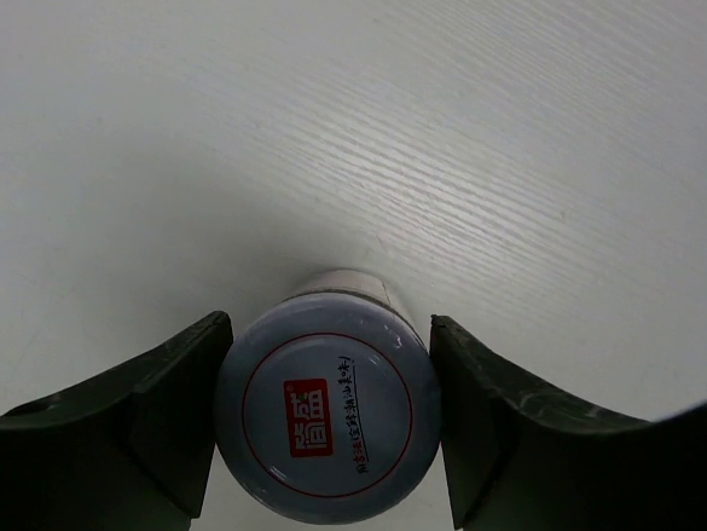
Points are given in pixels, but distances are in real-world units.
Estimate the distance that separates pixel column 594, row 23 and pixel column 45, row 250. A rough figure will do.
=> 26cm
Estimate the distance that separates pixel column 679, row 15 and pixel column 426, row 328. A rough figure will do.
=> 18cm
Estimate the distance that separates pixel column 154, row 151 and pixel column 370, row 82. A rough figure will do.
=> 10cm
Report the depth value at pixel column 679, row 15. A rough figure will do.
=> 21cm
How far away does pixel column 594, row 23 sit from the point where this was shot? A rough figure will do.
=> 21cm
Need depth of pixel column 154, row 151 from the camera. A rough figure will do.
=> 21cm
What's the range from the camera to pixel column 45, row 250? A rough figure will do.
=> 21cm
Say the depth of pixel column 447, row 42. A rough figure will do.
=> 21cm
